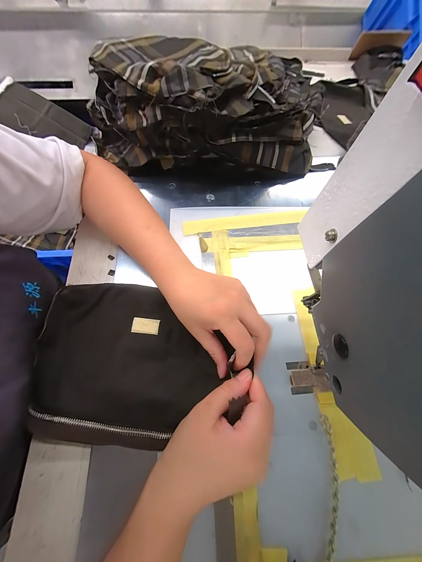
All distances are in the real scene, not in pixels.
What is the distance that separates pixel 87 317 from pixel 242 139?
0.347 meters

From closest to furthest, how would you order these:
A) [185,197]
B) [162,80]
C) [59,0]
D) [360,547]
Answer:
[360,547], [162,80], [185,197], [59,0]

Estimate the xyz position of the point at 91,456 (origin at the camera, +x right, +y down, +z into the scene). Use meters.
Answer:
(-0.125, 0.184, 0.211)

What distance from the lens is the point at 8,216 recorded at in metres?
0.220

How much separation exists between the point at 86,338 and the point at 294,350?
0.838 feet

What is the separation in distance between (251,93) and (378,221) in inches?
12.17

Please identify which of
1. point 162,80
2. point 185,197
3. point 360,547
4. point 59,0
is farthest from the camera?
point 59,0

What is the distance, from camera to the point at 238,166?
37.7 centimetres

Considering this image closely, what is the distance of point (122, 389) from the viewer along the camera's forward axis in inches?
8.67

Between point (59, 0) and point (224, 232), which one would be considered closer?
point (224, 232)

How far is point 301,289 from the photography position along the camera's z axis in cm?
27.6

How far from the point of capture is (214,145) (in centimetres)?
31.5

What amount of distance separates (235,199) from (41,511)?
43.8 centimetres

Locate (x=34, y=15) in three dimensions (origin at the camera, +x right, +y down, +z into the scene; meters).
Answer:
(-0.606, -0.914, 0.692)

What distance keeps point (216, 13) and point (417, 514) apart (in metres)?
1.292

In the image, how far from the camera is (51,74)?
68.7 cm

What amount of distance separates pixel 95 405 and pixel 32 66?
109.6 centimetres

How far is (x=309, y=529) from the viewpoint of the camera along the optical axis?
188mm

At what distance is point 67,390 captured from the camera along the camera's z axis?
0.224 meters

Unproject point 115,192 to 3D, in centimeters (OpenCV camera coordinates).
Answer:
(-12.1, -11.3, 25.6)

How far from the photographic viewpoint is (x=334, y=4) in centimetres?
73.1

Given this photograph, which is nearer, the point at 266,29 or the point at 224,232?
the point at 224,232

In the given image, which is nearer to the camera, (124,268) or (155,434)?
(155,434)
